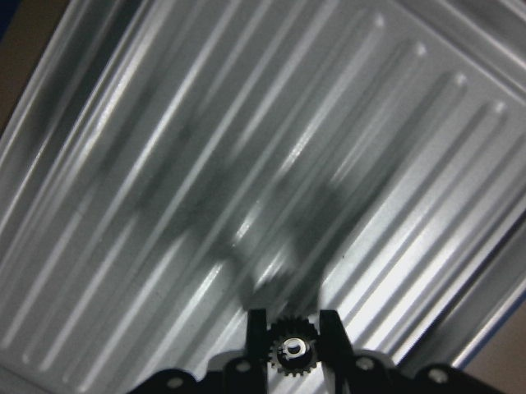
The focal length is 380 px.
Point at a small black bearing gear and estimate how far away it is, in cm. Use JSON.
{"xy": [292, 336], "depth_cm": 14.9}
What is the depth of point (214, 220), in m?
0.159
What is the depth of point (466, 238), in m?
0.160
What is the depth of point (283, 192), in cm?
15.6
